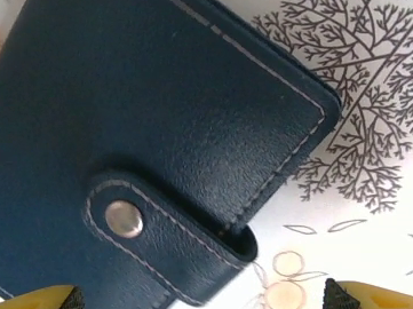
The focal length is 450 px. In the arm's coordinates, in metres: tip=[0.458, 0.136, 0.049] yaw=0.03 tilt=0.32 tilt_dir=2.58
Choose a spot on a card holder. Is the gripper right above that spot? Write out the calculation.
Card holder: at (128, 112)
Spot straight below the gripper: (220, 265)
Error right in the image ≈ -0.022 m
Error up in the image ≈ 0.037 m
Image right, in the arm's axes = (cos(yaw), sin(yaw)) = (cos(0.03), sin(0.03)) = (1.000, 0.030)
Image up, in the arm's axes = (-sin(yaw), cos(yaw)) = (-0.030, 1.000)
Move = error right · image right + error up · image up = -0.022 · (1.000, 0.030) + 0.037 · (-0.030, 1.000) = (-0.023, 0.036) m
New position = tip + move = (0.458, 0.136) + (-0.023, 0.036) = (0.435, 0.172) m
Distance to move = √((-0.023)² + 0.036²) = 0.043 m
Lined up (within 0.02 m)? 0.043 ≥ 0.02, so no
